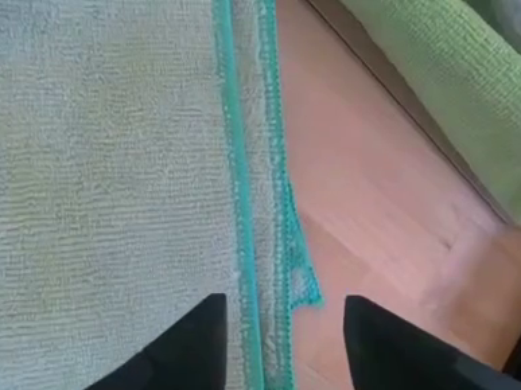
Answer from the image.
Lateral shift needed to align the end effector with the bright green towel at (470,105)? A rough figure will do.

7cm to the right

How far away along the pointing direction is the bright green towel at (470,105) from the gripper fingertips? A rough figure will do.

8cm

